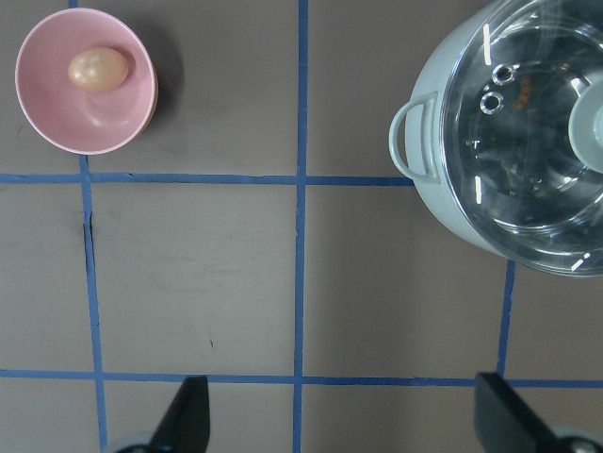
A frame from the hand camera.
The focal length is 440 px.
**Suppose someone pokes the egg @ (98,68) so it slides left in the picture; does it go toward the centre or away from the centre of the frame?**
away from the centre

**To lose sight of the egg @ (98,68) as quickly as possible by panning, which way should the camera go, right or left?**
right

